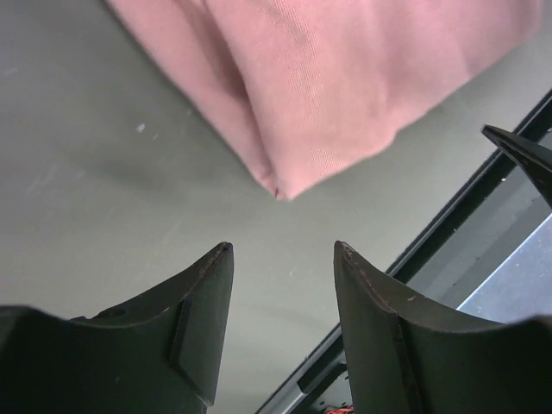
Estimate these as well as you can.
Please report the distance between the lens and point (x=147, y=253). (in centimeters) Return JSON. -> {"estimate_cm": 17.6}
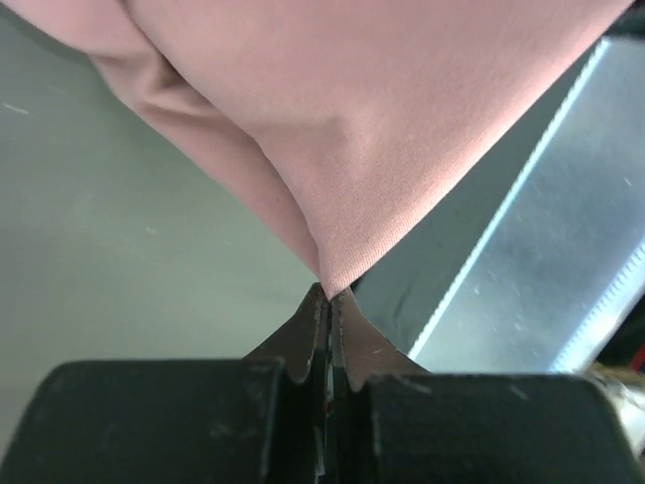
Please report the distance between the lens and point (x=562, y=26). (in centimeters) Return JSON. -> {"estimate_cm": 14.5}
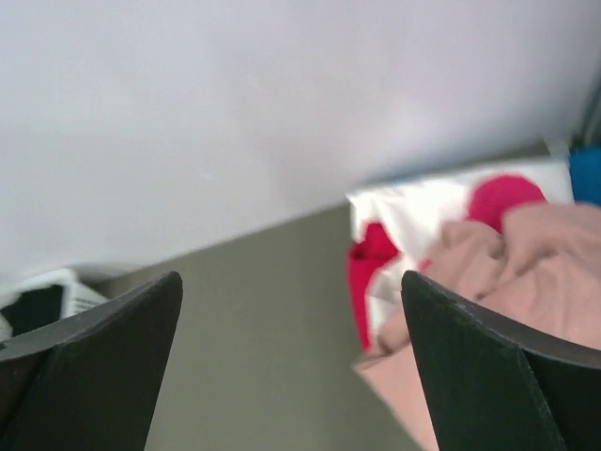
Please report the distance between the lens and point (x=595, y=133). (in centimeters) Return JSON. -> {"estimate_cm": 40.9}
